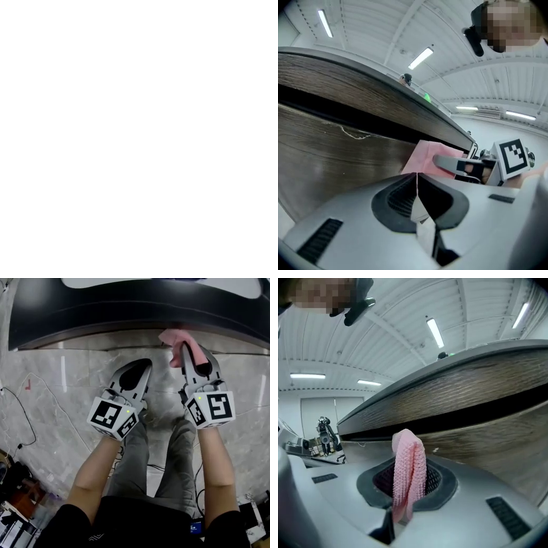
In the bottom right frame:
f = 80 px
The surface at <455, 373> and the surface at <434, 383> are 2.8 cm apart.
In the real scene, the surface at <370, 364> and the surface at <375, 381> are separated by 123.2 cm, point to point.
Measured in 3D, the distance from the surface at <398, 395> to the surface at <443, 376> is 7.1 cm.
From the lens, the surface at <443, 376> is about 9.1 cm away.
Relative to the surface at <455, 373>, the surface at <370, 364> is further back by 242.0 cm.
Of the surface at <375, 381> and the surface at <398, 395>, nearest the camera position is the surface at <398, 395>.
The distance from the camera to the surface at <343, 455> is 157.5 cm.
